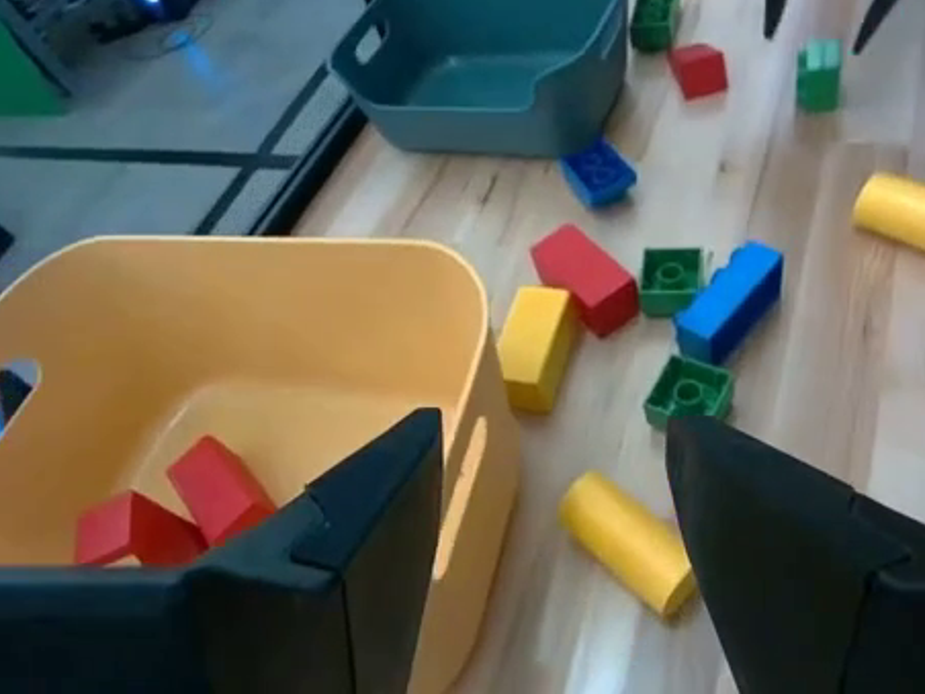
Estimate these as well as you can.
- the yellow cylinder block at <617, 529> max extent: 6.5 cm
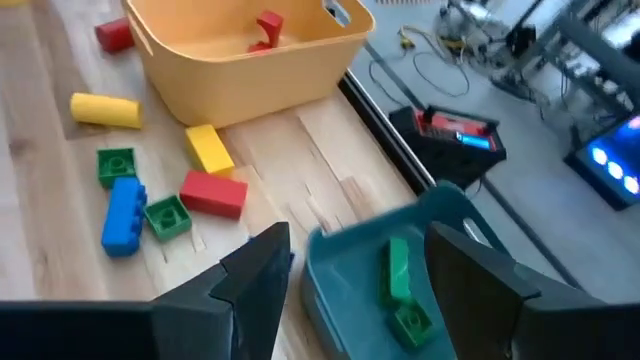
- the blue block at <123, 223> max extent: 6.9 cm
